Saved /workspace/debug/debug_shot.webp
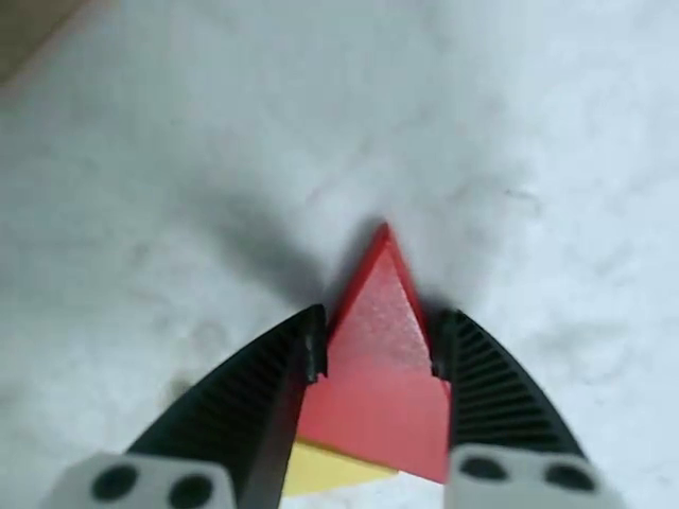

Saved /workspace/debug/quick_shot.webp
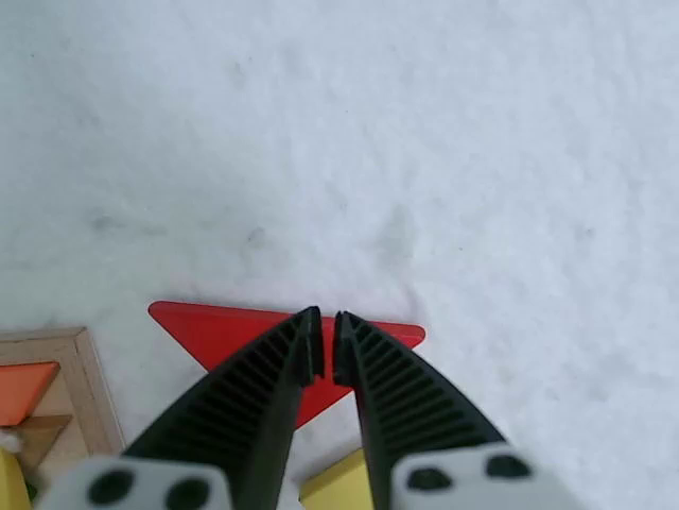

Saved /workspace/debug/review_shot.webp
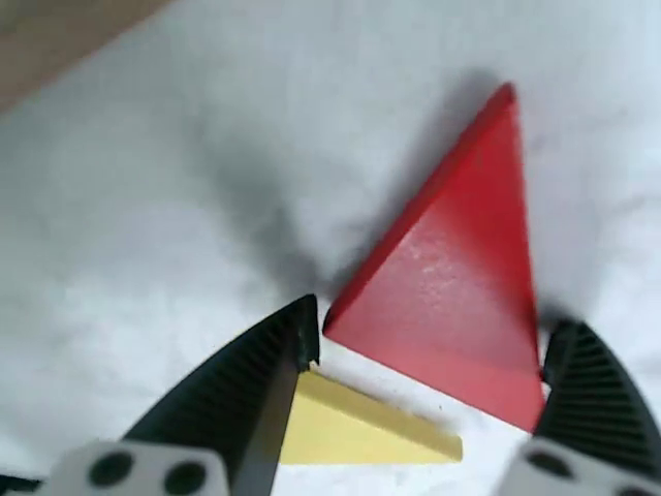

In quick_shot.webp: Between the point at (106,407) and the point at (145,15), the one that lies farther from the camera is the point at (106,407).
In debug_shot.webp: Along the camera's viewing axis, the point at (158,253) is 10.5cm out.
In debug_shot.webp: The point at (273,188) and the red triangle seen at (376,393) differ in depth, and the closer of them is the point at (273,188).
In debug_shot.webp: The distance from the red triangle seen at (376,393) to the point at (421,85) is 7.6cm.
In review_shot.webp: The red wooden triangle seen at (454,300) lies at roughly 9.4cm from the camera.
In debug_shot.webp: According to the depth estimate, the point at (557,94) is 7.9cm from the camera.
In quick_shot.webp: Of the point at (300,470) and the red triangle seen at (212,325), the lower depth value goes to the red triangle seen at (212,325).
